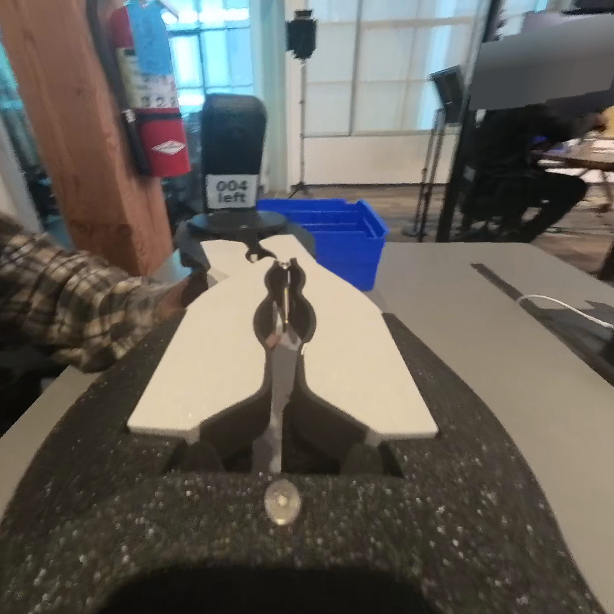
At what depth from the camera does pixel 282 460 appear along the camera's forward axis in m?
0.27

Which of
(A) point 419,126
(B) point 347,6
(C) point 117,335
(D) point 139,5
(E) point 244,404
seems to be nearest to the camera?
(E) point 244,404

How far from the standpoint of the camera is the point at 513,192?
6.866 ft

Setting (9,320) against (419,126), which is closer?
(9,320)

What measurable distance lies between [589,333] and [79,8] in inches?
36.52

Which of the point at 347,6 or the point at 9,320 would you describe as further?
the point at 347,6

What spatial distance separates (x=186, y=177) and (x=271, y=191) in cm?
243.3

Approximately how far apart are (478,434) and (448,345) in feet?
1.17

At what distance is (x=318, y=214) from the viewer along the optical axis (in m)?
0.63

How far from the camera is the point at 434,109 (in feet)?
14.64

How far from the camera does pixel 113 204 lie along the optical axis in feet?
2.12

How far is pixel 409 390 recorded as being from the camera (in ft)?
0.25

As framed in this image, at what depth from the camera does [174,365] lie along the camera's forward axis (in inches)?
2.97

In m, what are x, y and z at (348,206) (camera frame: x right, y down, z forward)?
(0.079, -0.206, 0.628)

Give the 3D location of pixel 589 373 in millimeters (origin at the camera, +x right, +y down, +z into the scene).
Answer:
(296, 68, 364)

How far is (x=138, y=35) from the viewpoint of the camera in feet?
1.69

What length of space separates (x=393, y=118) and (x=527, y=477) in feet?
17.61
